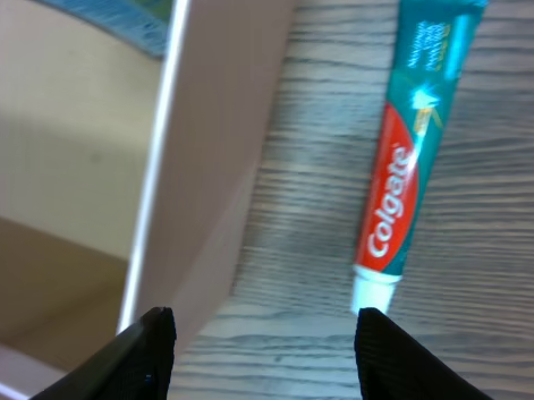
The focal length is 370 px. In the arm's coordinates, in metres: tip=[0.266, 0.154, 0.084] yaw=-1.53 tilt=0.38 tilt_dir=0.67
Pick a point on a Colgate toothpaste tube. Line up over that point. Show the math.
Colgate toothpaste tube: pixel (439, 18)
Going straight down, the gripper lands at: (302, 241)
Offset right in the image ≈ 0.056 m
Offset up in the image ≈ 0.101 m
Image right, in the arm's axes = (cos(yaw), sin(yaw)) = (cos(-1.53), sin(-1.53)) = (0.041, -0.999)
Image up, in the arm's axes = (-sin(yaw), cos(yaw)) = (0.999, 0.041)
Move = offset right × image right + offset up × image up = 0.056 × (0.041, -0.999) + 0.101 × (0.999, 0.041) = (0.103, -0.052) m
New position = tip + move = (0.266, 0.154) + (0.103, -0.052) = (0.369, 0.102) m
Length of the move = √(0.103² + (-0.052)²) = 0.115 m
Lined up already (within 0.02 m)? 0.115 ≥ 0.02, so no
